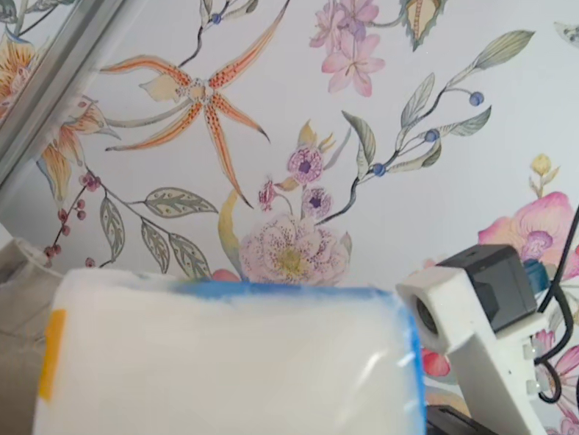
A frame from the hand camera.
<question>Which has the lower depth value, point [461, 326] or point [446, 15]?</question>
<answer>Point [461, 326]</answer>
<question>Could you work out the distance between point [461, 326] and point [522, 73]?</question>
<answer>355 mm</answer>
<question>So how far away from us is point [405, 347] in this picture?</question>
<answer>86 mm</answer>
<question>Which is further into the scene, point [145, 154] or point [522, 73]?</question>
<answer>Point [145, 154]</answer>
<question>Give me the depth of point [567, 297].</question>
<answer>525 mm</answer>
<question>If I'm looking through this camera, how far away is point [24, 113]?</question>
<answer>558 mm</answer>
